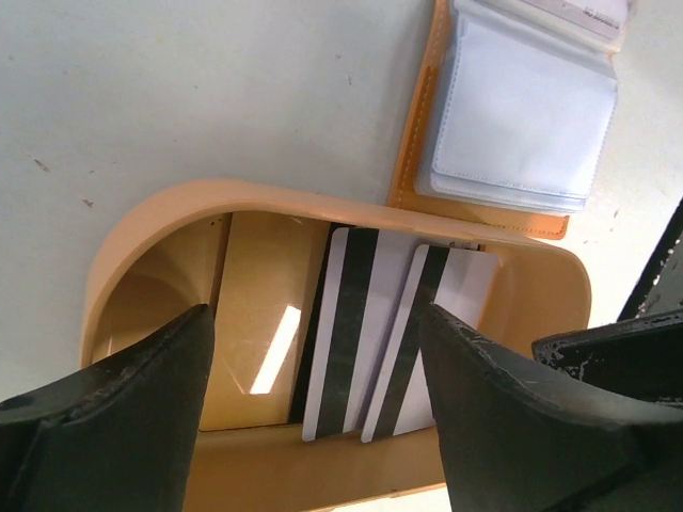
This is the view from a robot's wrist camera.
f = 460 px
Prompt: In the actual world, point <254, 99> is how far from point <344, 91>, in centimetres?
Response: Approximately 3.2 centimetres

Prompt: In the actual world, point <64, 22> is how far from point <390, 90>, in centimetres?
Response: Approximately 10.3 centimetres

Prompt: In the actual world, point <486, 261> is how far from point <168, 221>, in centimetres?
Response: Approximately 13.5 centimetres

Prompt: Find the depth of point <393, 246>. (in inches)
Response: Approximately 6.6 inches

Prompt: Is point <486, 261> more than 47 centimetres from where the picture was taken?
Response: Nope

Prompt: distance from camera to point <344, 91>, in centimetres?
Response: Approximately 15.7 centimetres

